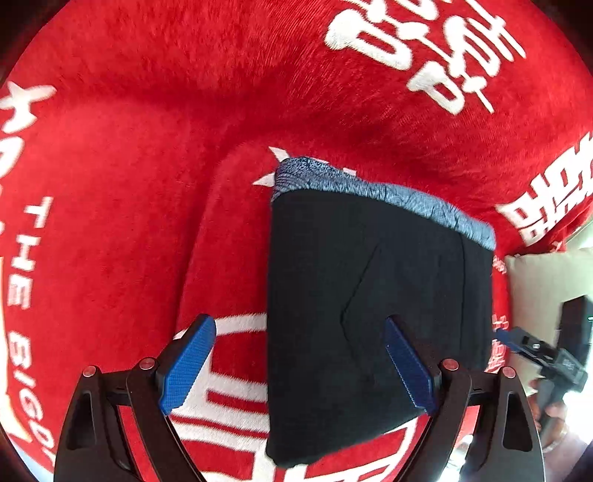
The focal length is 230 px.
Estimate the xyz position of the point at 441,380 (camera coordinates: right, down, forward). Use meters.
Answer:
(0.052, 0.046, 0.062)

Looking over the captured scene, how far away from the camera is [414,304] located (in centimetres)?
17.4

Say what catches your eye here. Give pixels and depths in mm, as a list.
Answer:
- red printed blanket (147, 148): 157 mm
- folded black pants (373, 308): 158 mm

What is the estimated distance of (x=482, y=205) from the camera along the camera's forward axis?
0.28 meters

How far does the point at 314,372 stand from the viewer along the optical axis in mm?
133

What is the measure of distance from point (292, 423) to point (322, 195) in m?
0.16

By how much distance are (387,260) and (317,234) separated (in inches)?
2.41

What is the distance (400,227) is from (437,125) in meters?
0.12

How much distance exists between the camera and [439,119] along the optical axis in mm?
160

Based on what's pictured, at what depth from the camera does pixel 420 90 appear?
137 millimetres

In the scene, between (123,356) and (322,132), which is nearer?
(123,356)

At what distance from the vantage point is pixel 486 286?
0.21 meters

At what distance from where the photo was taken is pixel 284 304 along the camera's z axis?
0.15 m

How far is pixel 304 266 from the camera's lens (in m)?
0.15

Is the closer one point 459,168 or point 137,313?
point 137,313

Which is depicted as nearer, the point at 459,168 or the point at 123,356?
the point at 123,356

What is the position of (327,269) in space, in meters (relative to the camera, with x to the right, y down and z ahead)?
(0.020, 0.011, 0.155)

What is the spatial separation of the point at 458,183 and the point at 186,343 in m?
0.34
